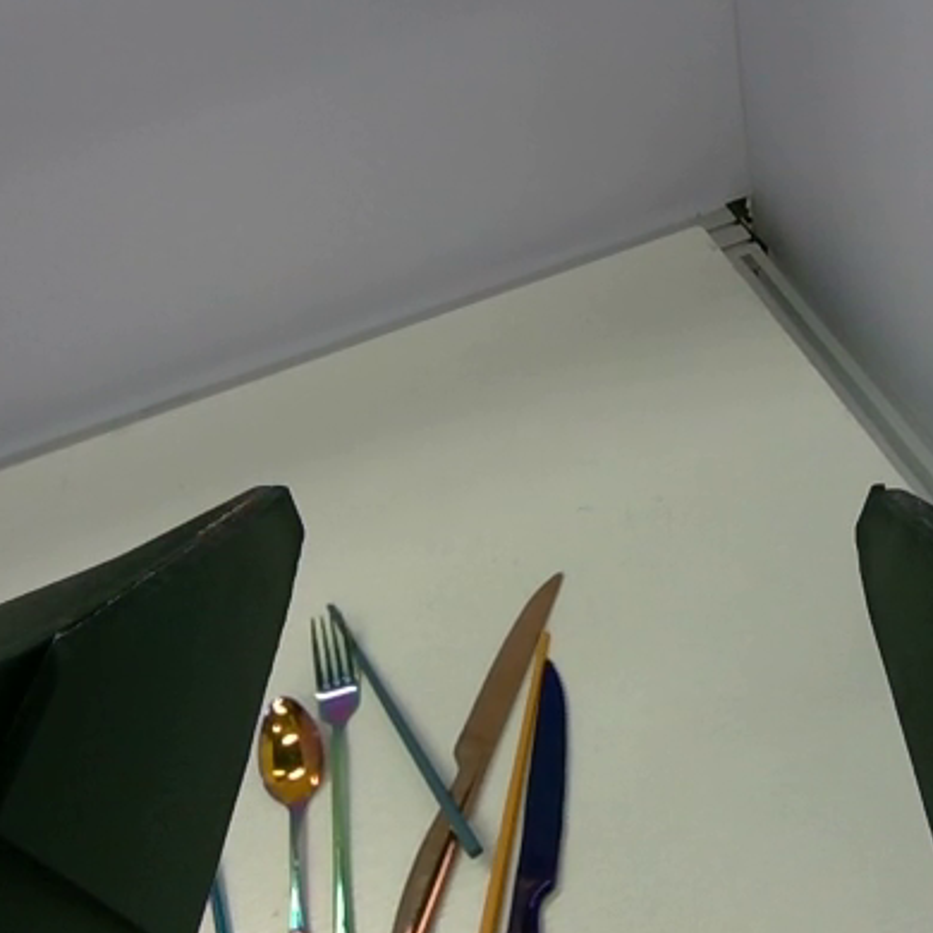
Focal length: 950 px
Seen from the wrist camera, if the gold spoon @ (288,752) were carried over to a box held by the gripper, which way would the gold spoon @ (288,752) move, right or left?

right

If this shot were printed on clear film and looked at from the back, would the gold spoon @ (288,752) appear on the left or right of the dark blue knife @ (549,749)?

right

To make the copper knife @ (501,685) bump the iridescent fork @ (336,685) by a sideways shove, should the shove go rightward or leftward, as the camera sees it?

leftward

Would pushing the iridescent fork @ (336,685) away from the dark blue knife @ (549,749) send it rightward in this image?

no

